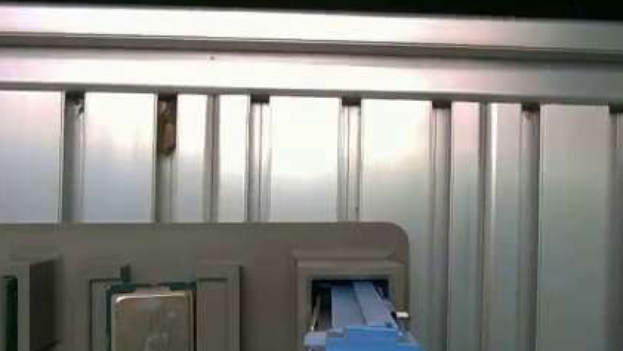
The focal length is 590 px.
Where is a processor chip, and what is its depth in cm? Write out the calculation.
Location: (150, 317)
Opposite edges: (110, 331), (193, 331)
Apparent size = 193 - 110 = 83 px
Actual size ≈ 3.3 cm
Distance = focal length × actual size / apparent size = 590 × 3.3 / 83 = 23.5 cm
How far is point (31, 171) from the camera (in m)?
0.251
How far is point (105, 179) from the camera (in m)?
0.253
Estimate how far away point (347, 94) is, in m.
0.258
